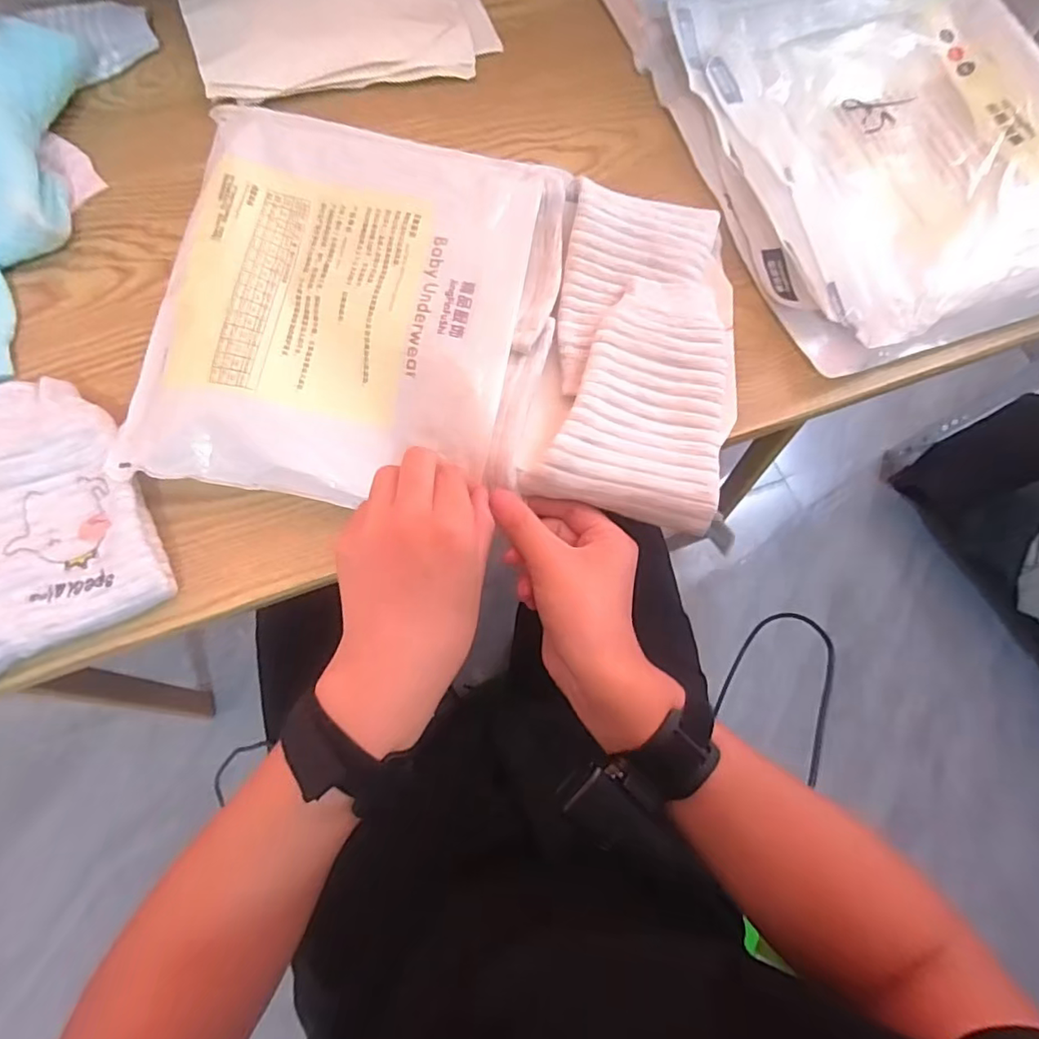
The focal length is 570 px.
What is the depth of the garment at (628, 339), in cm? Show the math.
Edge pixels: (608, 188), (610, 512)
Actual size ≈ 22.3 cm
Size in pixels = sqrt((610 - 608)^2 + (512 - 188)^2) = 324 px
Distance from the camera = focal length * actual size / size in pixels = 570 * 22.3 / 324 = 39.2 cm
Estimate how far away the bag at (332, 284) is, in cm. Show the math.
Edge pixels: (370, 133), (294, 496)
Actual size ≈ 25.0 cm
Size in pixels = sqrt((370 - 294)^2 + (496 - 133)^2) = 371 px
Distance from the camera = focal length * actual size / size in pixels = 570 * 25.0 / 371 = 38.4 cm
